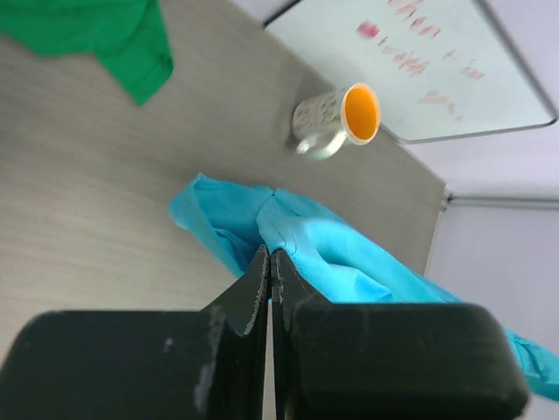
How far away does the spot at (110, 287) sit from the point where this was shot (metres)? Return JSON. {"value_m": 0.427}
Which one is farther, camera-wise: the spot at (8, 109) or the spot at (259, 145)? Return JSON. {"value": "spot at (259, 145)"}
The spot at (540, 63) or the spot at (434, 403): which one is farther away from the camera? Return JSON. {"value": "spot at (540, 63)"}
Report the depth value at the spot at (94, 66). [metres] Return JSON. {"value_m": 0.404}
